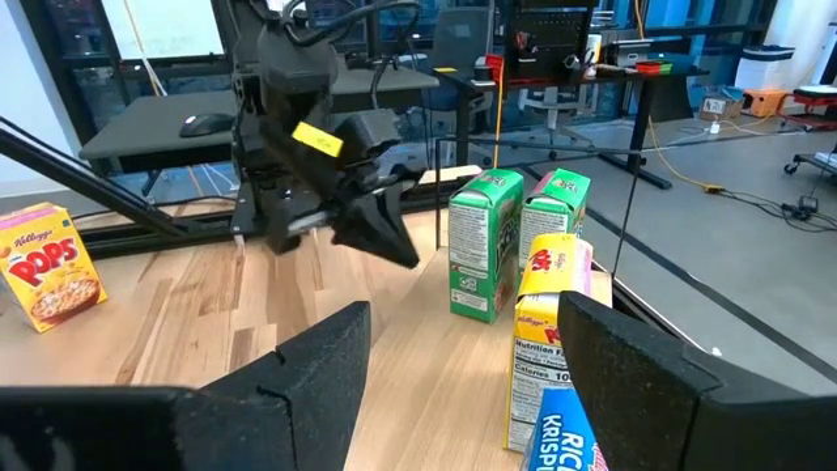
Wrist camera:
Q1. How far off are the gripper fingertips from the yellow box at x=559, y=262? No need to be exact.
A1. 6 inches

Q2. So is the blue cereal box at x=563, y=450 left of the fingers, or right of them?
A2. right

Q3. To point directly at the blue cereal box at x=563, y=450, which way does the arm need to shift in the wrist camera view, upward or downward?
A3. down

